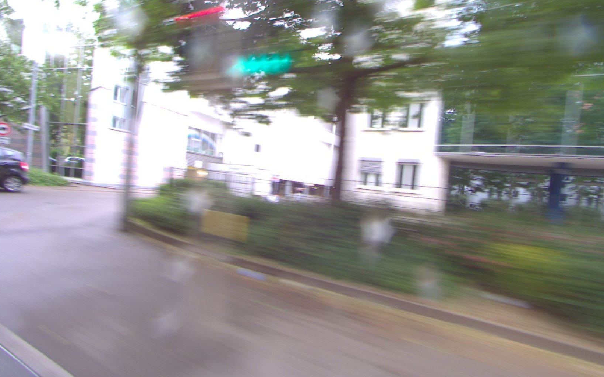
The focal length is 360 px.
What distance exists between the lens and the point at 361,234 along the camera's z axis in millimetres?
5800

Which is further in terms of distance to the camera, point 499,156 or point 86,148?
point 86,148

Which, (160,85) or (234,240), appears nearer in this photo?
(234,240)

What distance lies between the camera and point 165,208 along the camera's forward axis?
27.2 feet

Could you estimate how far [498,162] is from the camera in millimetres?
18307

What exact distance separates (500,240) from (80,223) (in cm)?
849

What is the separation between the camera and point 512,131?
8.28 m

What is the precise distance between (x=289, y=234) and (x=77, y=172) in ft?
81.9

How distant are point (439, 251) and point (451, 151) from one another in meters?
13.2

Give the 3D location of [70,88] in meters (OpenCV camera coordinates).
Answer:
(-14.16, -5.92, 22.73)

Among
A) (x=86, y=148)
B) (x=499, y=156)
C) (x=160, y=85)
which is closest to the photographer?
(x=160, y=85)

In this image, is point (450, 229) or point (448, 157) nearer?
point (450, 229)

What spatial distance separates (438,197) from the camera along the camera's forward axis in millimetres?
18893

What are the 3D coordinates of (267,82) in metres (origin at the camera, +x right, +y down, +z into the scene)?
(-0.28, -0.82, 2.96)

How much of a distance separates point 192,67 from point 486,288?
460 cm

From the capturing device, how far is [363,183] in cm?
2435

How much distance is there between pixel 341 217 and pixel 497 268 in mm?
2416

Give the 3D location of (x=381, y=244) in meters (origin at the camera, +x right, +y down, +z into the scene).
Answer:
(1.33, 0.90, 5.97)

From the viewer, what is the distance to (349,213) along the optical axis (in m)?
6.31

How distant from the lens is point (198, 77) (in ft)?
9.00

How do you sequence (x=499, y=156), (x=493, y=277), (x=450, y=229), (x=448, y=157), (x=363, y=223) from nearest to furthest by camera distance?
(x=493, y=277) → (x=450, y=229) → (x=363, y=223) → (x=499, y=156) → (x=448, y=157)

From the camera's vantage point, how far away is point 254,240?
20.6 feet

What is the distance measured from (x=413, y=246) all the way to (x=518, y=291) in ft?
4.95
